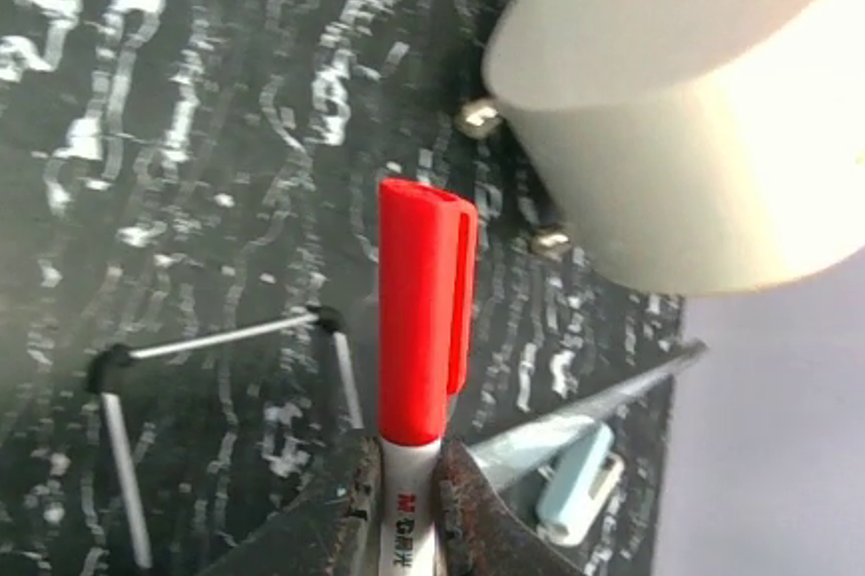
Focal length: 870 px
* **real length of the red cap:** 4.0 cm
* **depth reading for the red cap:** 12.1 cm
